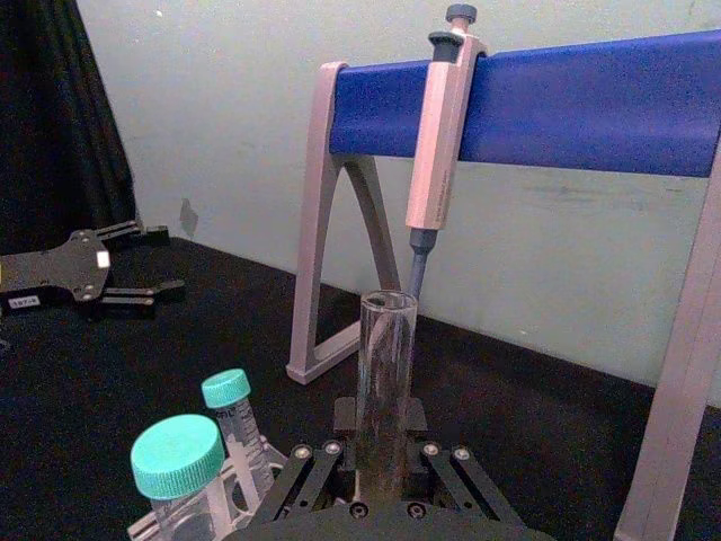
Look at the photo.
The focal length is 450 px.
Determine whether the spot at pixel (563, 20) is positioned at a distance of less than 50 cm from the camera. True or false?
True.
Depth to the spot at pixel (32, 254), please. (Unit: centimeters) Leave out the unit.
34.6
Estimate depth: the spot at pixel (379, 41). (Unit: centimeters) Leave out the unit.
44.6
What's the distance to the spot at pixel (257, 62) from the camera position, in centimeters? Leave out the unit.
56.9
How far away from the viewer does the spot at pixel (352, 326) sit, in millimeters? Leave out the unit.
481
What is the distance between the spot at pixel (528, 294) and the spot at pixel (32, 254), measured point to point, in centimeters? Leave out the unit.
43.4
